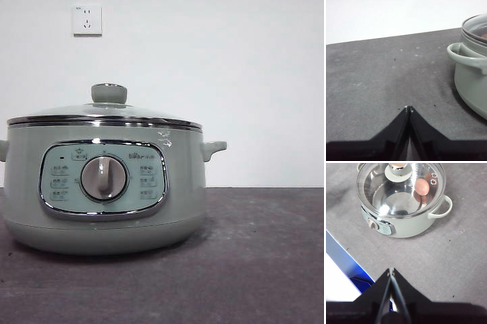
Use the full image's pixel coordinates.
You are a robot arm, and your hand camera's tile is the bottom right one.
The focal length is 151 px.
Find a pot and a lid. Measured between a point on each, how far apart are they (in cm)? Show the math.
Pot: pixel (409, 224), depth ~ 39.5 cm
Lid: pixel (400, 188), depth ~ 52.6 cm
Gap across the image ~ 14.3 cm
Depth gap = 52.6 - 39.5 = 13.1 cm
Distance = sqrt(gap across the image**2 + depth gap**2) = sqrt(14.3**2 + 13.1**2) = 19.4 cm
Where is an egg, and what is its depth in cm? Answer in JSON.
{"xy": [422, 186], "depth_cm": 45.4}
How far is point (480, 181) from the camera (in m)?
0.550
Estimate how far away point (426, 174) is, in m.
0.435
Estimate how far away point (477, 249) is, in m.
0.457
